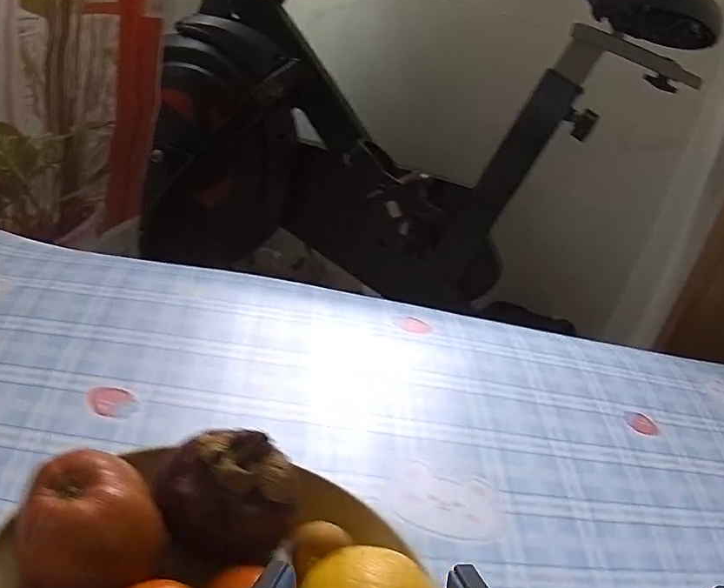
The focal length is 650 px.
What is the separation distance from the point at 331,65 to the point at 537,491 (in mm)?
1146

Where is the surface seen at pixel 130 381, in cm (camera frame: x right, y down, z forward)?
(-13.3, 4.7, 35.4)

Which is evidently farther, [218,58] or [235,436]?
[218,58]

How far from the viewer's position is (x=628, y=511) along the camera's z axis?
347 mm

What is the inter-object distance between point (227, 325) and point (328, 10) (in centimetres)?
105.4

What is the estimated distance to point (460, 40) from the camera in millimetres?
1215

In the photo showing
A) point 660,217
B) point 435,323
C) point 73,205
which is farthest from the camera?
point 660,217

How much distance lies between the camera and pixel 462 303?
1123 millimetres

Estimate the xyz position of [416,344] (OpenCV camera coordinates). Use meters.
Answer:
(0.038, 0.035, 0.450)

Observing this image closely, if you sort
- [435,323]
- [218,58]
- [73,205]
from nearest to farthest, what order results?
[435,323] → [73,205] → [218,58]

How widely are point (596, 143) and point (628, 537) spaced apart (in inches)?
40.09

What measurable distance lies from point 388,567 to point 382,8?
1.229 metres

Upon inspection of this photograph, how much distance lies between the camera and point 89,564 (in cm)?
19.7

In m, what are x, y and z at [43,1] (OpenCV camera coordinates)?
(-0.420, -0.416, 0.741)

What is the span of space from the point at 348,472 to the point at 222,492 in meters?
0.106

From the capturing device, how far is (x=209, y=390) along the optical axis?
36.2cm

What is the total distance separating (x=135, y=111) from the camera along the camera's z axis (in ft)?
3.311

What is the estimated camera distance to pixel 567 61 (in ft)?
2.912

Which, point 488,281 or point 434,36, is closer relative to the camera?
point 488,281

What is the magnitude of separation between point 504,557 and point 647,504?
0.118m

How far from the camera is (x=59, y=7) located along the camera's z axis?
0.773m

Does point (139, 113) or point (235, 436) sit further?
point (139, 113)

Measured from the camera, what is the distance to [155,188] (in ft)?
3.947
